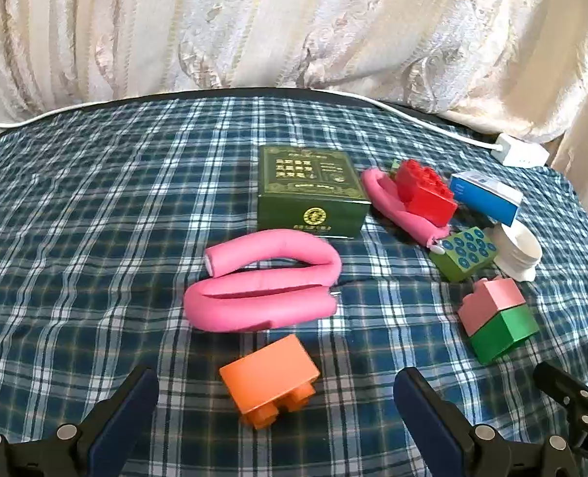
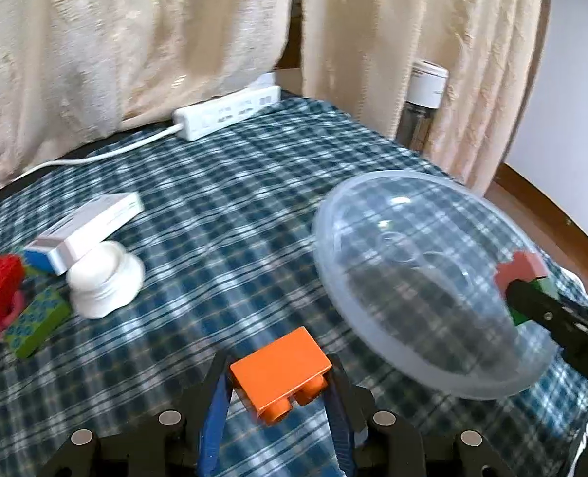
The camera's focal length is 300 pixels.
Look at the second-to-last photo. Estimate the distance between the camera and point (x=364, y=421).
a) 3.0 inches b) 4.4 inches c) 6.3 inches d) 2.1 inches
b) 4.4 inches
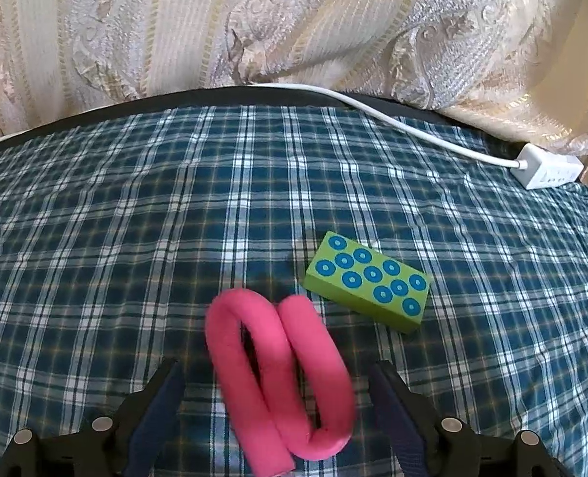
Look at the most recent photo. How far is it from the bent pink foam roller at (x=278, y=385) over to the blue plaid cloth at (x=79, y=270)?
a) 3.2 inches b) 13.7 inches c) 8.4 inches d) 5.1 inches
d) 5.1 inches
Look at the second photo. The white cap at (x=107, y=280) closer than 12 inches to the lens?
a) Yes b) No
a) Yes
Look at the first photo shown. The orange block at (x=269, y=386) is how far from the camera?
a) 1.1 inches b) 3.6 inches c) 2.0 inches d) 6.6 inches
b) 3.6 inches
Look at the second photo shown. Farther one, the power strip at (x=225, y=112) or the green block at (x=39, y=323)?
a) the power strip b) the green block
a) the power strip
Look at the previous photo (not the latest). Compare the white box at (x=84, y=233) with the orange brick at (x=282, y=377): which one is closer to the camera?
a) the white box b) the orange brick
b) the orange brick
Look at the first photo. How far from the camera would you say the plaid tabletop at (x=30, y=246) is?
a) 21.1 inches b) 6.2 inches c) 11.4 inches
b) 6.2 inches
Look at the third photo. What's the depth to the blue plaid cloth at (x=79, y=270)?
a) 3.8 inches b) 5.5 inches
b) 5.5 inches
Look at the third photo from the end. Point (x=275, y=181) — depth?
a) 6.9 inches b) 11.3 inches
a) 6.9 inches
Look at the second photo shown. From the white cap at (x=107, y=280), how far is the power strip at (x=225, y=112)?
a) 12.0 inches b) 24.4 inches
a) 12.0 inches
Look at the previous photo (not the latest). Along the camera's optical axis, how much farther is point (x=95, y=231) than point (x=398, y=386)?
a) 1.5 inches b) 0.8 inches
a) 1.5 inches
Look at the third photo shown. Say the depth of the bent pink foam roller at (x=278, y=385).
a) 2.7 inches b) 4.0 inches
b) 4.0 inches
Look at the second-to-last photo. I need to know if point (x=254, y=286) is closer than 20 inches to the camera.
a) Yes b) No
a) Yes
